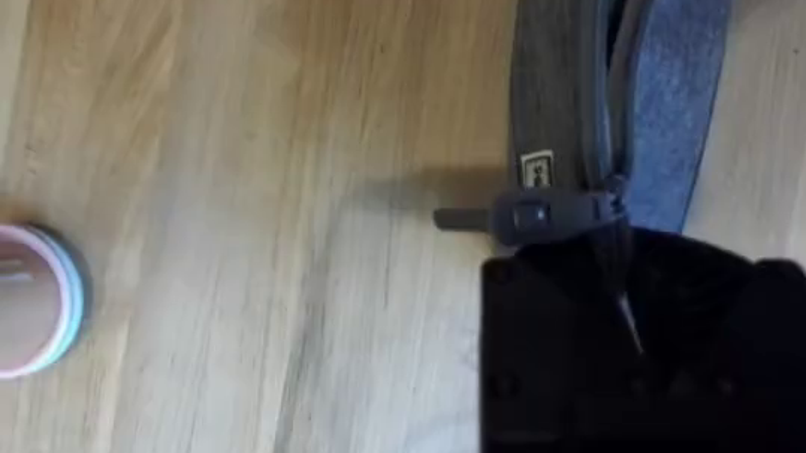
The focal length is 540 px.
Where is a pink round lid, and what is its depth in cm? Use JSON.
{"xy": [30, 323], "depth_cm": 26.8}
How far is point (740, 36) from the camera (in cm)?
25.9
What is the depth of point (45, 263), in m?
0.280
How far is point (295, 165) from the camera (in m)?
0.284
